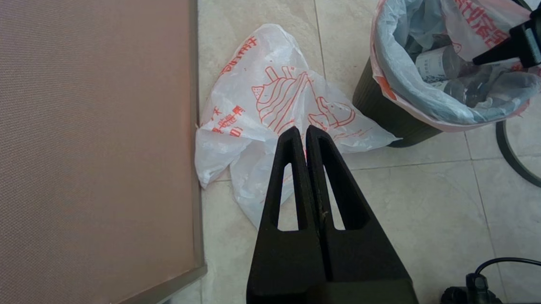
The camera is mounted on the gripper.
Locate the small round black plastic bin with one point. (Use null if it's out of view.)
x=378, y=106
